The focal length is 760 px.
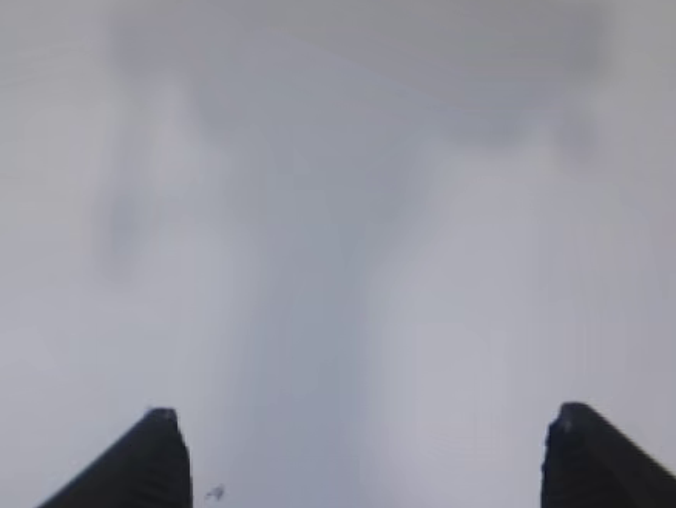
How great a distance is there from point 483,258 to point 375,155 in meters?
0.053

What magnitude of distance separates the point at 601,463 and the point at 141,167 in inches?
8.55

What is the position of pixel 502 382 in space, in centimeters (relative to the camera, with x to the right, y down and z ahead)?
(5.9, 4.6, 27.0)

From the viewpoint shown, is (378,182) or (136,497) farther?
(378,182)

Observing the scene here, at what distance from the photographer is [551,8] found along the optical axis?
0.820 ft

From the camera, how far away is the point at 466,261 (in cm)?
26.6

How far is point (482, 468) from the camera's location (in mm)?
276

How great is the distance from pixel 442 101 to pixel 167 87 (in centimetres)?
9.6

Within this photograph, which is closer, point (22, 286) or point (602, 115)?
point (602, 115)

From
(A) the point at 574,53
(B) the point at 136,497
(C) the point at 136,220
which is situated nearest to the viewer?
(B) the point at 136,497

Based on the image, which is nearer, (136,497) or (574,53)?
(136,497)

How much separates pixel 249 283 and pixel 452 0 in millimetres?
121

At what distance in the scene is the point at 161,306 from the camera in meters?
0.283

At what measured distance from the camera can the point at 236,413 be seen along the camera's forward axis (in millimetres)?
285

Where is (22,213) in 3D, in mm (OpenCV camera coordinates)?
(-115, -15, 284)

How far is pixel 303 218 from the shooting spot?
0.271 metres

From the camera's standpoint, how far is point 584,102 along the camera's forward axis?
0.253 meters

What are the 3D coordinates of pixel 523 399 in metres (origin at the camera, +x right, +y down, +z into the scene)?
(0.067, 0.052, 0.270)

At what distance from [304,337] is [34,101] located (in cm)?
12.8

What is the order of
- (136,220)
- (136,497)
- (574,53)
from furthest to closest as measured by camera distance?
(136,220), (574,53), (136,497)

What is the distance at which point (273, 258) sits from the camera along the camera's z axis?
275mm

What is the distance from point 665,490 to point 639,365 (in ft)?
0.616

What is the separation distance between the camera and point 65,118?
0.277 meters
